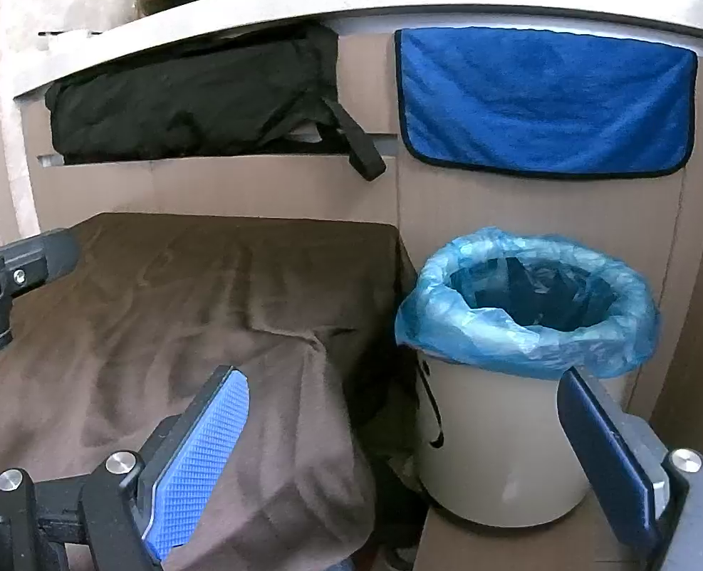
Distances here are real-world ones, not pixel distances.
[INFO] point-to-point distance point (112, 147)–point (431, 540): 0.795 meters
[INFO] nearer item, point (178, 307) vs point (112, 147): Point (178, 307)
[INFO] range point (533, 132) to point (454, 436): 0.346 meters
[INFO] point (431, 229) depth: 0.562 meters
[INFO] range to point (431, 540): 0.447 meters
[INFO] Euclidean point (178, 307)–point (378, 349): 0.210 meters
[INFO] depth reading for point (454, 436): 0.407 meters
